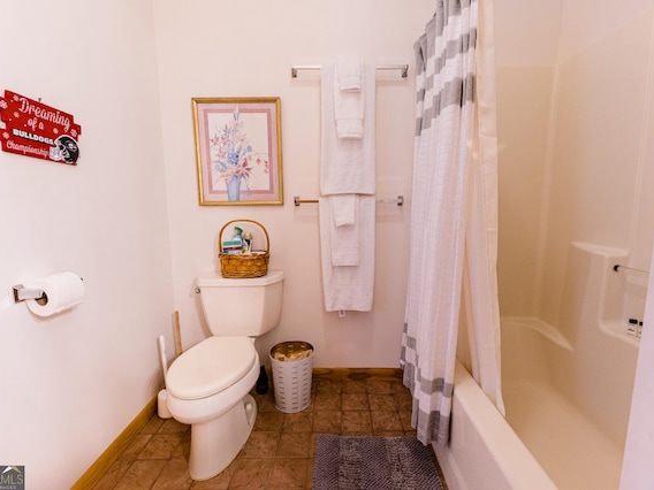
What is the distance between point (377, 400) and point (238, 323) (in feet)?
3.01

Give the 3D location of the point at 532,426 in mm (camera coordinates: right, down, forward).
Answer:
(908, 804, 1267)

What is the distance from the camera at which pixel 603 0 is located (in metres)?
1.34

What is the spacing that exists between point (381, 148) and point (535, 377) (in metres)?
1.51

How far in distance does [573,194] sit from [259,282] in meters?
1.71

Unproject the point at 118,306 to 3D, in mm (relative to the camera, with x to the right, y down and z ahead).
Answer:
(-968, 284, 1267)

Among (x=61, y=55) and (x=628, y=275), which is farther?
(x=628, y=275)

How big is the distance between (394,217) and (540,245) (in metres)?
0.87

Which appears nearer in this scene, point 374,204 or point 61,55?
point 61,55

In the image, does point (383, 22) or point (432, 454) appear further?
point (383, 22)

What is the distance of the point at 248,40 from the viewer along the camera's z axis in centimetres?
155

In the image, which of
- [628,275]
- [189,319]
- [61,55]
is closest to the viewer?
[61,55]

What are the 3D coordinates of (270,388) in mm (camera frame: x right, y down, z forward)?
(-362, 899, 1748)

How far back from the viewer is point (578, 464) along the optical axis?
1103 mm

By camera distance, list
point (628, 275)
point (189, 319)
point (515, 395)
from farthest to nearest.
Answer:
point (189, 319)
point (515, 395)
point (628, 275)

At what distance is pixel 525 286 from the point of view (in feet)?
5.59

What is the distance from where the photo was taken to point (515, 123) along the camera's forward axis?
1.61 meters

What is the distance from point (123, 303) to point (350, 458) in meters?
1.27

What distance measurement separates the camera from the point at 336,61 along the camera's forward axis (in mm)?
1498

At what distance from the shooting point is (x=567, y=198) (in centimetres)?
152

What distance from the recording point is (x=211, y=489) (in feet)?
3.70

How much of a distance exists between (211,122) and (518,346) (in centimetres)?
217

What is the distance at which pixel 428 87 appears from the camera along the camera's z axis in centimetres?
131
